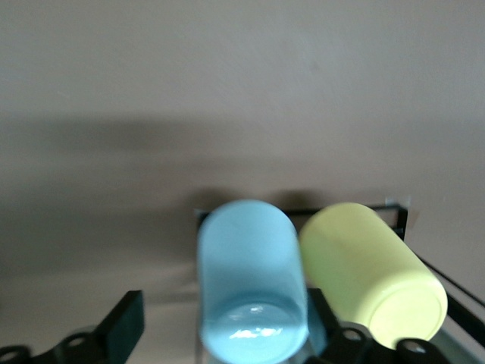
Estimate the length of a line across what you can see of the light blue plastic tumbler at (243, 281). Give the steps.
True span ≈ 6.2 cm
Opposite edges: (200, 283), (303, 280)
Apparent span = √((303 − 200)² + (283 − 280)²) = 103 px
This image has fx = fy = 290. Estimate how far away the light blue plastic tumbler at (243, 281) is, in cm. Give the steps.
Depth = focal length × true span / apparent span = 290 × 6.2 / 103 = 17.5 cm
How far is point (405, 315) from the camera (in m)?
0.169
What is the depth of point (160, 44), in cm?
25.4
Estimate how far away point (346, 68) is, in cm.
28.2
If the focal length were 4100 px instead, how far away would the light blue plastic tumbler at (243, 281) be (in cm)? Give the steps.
Depth = focal length × true span / apparent span = 4100 × 6.2 / 103 = 246.8 cm
